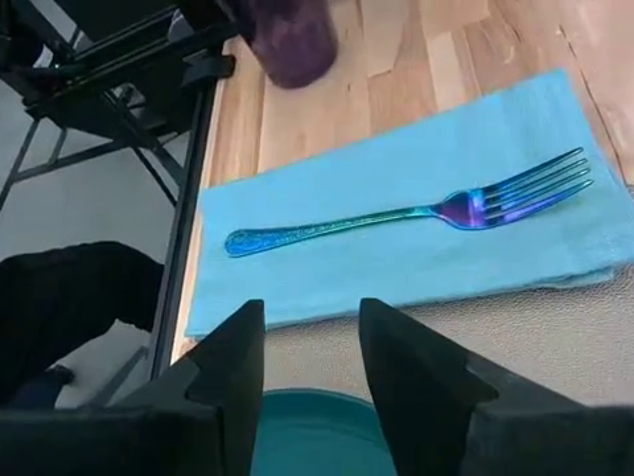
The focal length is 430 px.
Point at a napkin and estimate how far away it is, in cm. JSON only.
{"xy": [412, 262], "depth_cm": 22.3}
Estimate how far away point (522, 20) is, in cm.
28.1
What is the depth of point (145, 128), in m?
1.674
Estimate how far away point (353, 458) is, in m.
0.193
